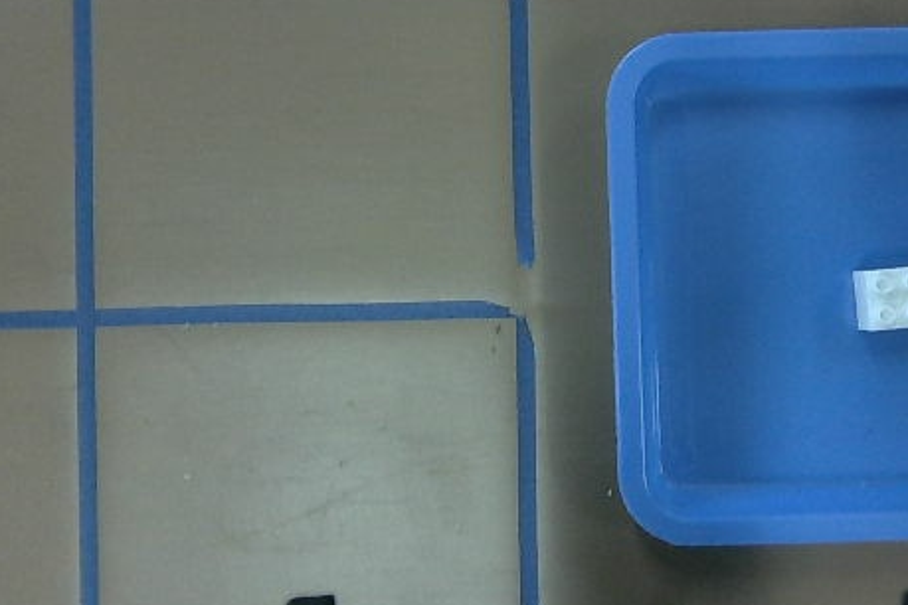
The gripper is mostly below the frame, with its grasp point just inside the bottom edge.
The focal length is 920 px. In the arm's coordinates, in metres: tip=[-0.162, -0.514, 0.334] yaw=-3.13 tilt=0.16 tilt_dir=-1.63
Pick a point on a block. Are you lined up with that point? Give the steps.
Block: at (893, 301)
Spot straight below the gripper: (574, 411)
Offset right in the image ≈ 0.167 m
Offset up in the image ≈ 0.057 m
Image right, in the arm's axes = (cos(yaw), sin(yaw)) = (cos(-3.13), sin(-3.13)) = (-1.000, -0.012)
Image up, in the arm's axes = (-sin(yaw), cos(yaw)) = (0.012, -1.000)
Move = offset right * image right + offset up * image up = 0.167 * (-1.000, -0.012) + 0.057 * (0.012, -1.000) = (-0.166, -0.059) m
Target = tip + move = (-0.162, -0.514) + (-0.166, -0.059) = (-0.328, -0.573) m
Length of the move = sqrt((-0.166)^2 + (-0.059)^2) = 0.176 m
Lined up (within 0.02 m)? 0.176 >= 0.02, so no
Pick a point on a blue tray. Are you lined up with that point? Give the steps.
Blue tray: at (782, 161)
Spot straight below the gripper: (574, 411)
Offset right in the image ≈ 0.116 m
Offset up in the image ≈ 0.135 m
Image right, in the arm's axes = (cos(yaw), sin(yaw)) = (cos(-3.13), sin(-3.13)) = (-1.000, -0.012)
Image up, in the arm's axes = (-sin(yaw), cos(yaw)) = (0.012, -1.000)
Move = offset right * image right + offset up * image up = 0.116 * (-1.000, -0.012) + 0.135 * (0.012, -1.000) = (-0.114, -0.136) m
Target = tip + move = (-0.162, -0.514) + (-0.114, -0.136) = (-0.276, -0.650) m
Length of the move = sqrt((-0.114)^2 + (-0.136)^2) = 0.177 m
Lined up (within 0.02 m)? 0.177 >= 0.02, so no
